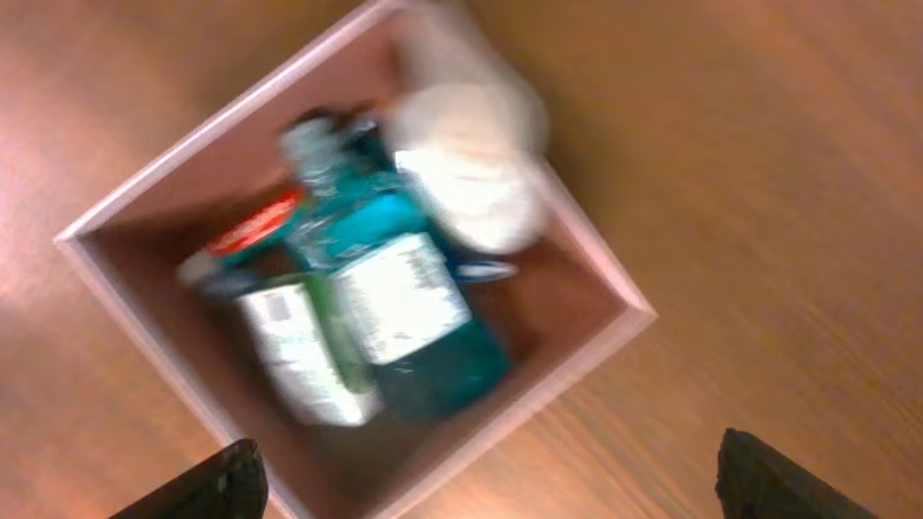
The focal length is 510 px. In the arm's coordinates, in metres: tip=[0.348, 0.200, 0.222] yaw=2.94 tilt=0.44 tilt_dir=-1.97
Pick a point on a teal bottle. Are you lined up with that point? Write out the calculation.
Teal bottle: pixel (360, 240)
Going straight down, the gripper lands at: (443, 343)
Offset right in the picture ≈ -0.047 m
Offset up in the picture ≈ 0.058 m
Picture right, in the arm's axes = (cos(yaw), sin(yaw)) = (cos(2.94), sin(2.94)) = (-0.980, 0.200)
Picture up, in the arm's axes = (-sin(yaw), cos(yaw)) = (-0.200, -0.980)
Move = offset right × picture right + offset up × picture up = -0.047 × (-0.980, 0.200) + 0.058 × (-0.200, -0.980) = (0.034, -0.066) m
Goal = tip + move = (0.348, 0.200) + (0.034, -0.066) = (0.382, 0.134) m
Length of the move = √(0.034² + (-0.066)²) = 0.074 m
Lined up (within 0.02 m)? 0.074 ≥ 0.02, so no
